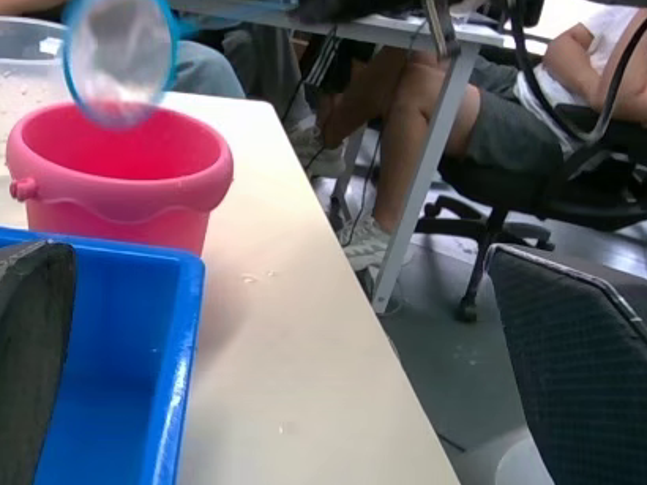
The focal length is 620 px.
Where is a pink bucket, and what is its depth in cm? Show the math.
Location: (149, 184)
Edges: (7, 156), (227, 188)
Apparent size = √((227 - 7)² + (188 - 156)²) = 222 px
Actual size ≈ 10.5 cm
Distance = focal length · actual size / apparent size = 620 · 10.5 / 222 = 29.3 cm
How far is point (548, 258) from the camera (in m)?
0.086
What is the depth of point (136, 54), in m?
0.311
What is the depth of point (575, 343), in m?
0.076
